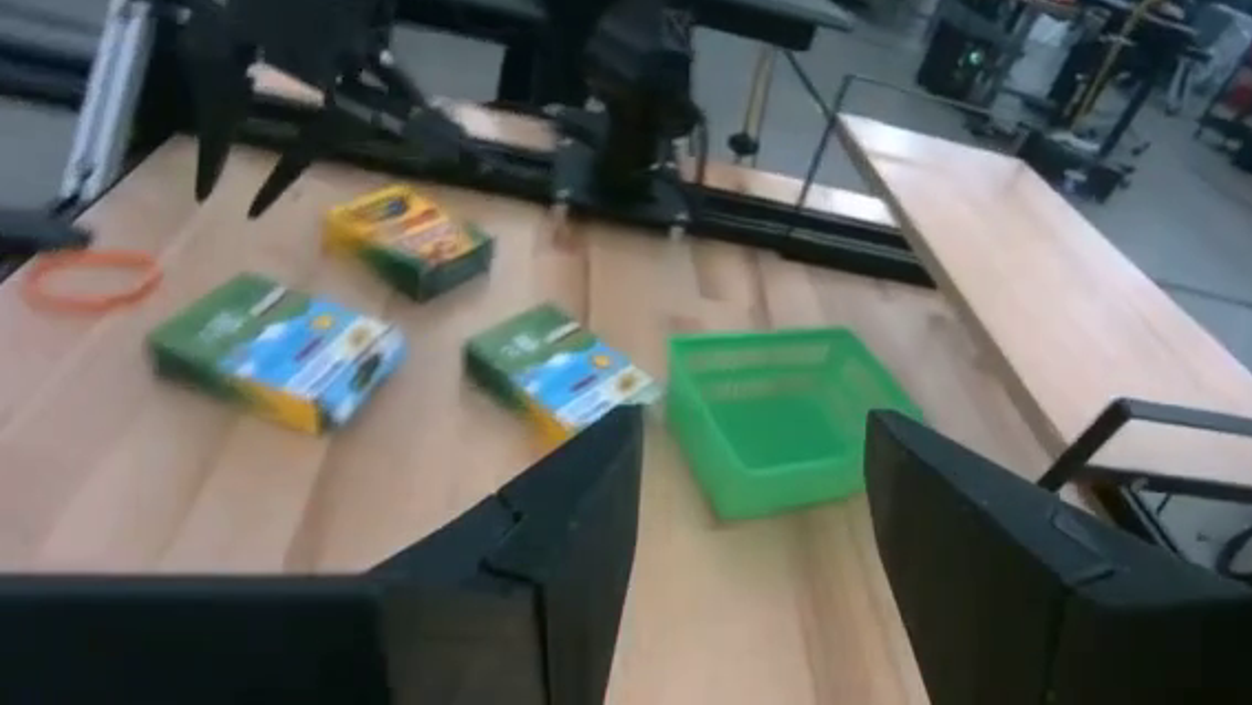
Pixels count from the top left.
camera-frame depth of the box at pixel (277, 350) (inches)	15.2
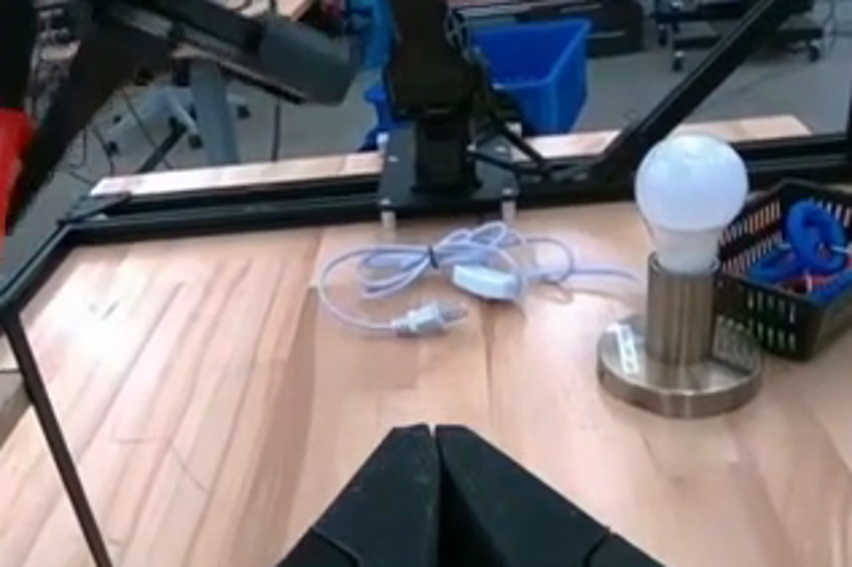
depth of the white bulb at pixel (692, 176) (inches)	18.5
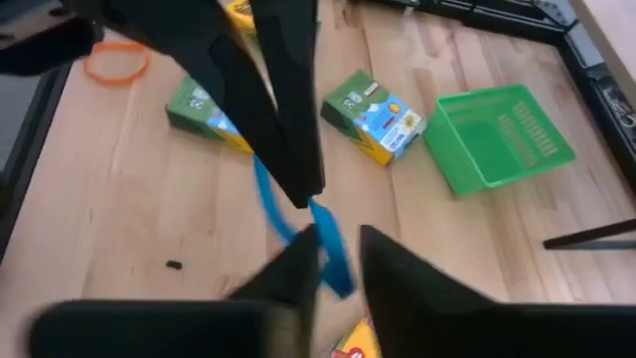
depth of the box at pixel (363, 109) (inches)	14.1
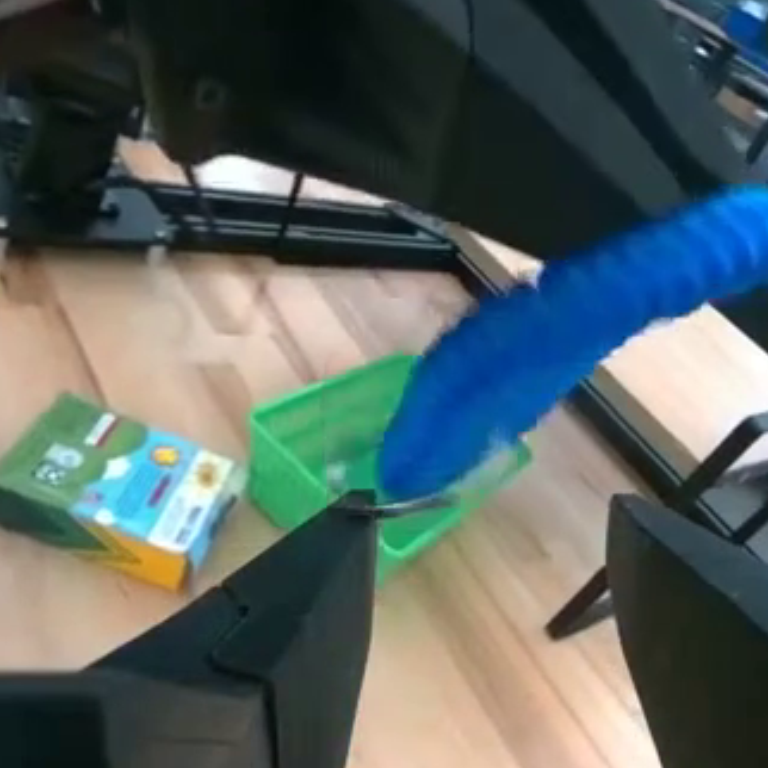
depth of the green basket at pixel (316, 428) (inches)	18.1
